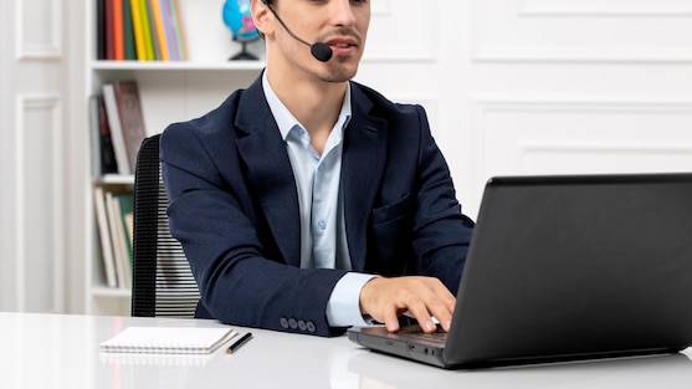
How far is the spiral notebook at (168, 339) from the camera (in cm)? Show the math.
Edges: (106, 340), (230, 339)
Real size across the view ≈ 14.7 cm
Size in pixels = √((230 - 106)² + (340 - 339)²) = 124 px
Focal length ≈ 1150 px
Distance = focal length · real size / size in pixels = 1150 · 14.7 / 124 = 136.3 cm
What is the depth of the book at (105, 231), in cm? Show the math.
Edges: (97, 187), (113, 287)
Real size across the view ≈ 33.1 cm
Size in pixels = √((113 - 97)² + (287 - 187)²) = 101 px
Distance = focal length · real size / size in pixels = 1150 · 33.1 / 101 = 376.9 cm
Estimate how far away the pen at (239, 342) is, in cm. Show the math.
Edges: (226, 353), (251, 333)
Real size across the view ≈ 3.9 cm
Size in pixels = √((251 - 226)² + (353 - 333)²) = 32 px
Distance = focal length · real size / size in pixels = 1150 · 3.9 / 32 = 140.2 cm
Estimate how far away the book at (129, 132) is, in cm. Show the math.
Edges: (116, 81), (133, 172)
Real size across the view ≈ 30.5 cm
Size in pixels = √((133 - 116)² + (172 - 81)²) = 93 px
Distance = focal length · real size / size in pixels = 1150 · 30.5 / 93 = 377.2 cm
